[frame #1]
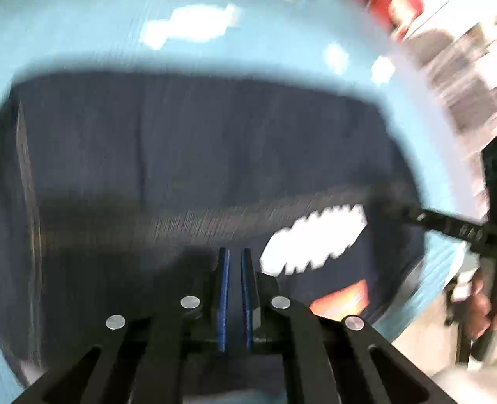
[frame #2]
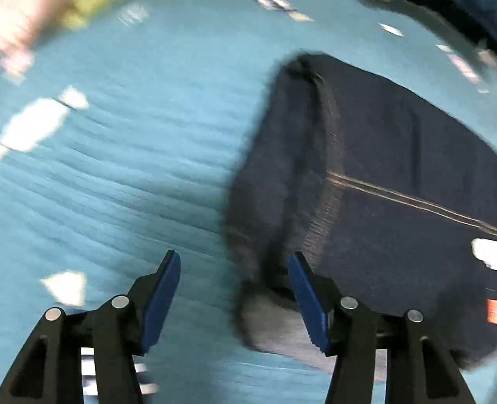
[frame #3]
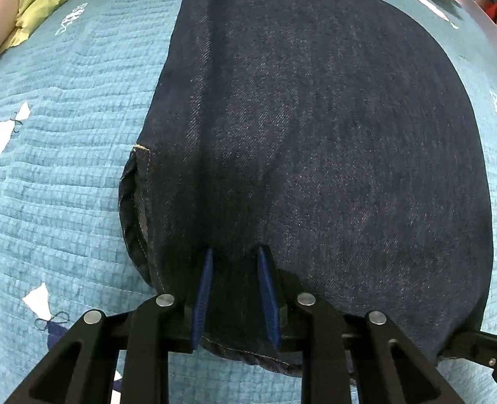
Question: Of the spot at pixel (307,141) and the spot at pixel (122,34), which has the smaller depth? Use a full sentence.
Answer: Depth-wise, of the spot at pixel (307,141) and the spot at pixel (122,34), the nearer is the spot at pixel (307,141).

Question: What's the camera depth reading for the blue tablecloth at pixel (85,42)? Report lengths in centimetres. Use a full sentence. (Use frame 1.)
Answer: Looking through the camera, the blue tablecloth at pixel (85,42) is about 16.0 cm away.

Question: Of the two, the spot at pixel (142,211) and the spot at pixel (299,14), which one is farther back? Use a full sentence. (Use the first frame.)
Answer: Between the spot at pixel (299,14) and the spot at pixel (142,211), the one that lies farther from the camera is the spot at pixel (299,14).

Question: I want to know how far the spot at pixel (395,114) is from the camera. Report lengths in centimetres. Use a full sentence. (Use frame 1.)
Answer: From the lens, the spot at pixel (395,114) is about 36.3 cm away.

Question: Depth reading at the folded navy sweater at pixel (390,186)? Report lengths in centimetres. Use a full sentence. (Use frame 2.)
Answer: From the lens, the folded navy sweater at pixel (390,186) is about 19.7 cm away.

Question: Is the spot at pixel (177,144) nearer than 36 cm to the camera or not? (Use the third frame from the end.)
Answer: yes

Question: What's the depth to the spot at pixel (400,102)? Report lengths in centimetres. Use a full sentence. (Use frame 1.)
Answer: The spot at pixel (400,102) is at a depth of 40.2 cm.

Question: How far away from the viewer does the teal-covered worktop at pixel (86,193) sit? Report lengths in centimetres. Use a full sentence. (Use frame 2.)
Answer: In camera coordinates, the teal-covered worktop at pixel (86,193) has a depth of 18.1 cm.

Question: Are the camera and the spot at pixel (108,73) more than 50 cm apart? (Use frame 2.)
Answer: no

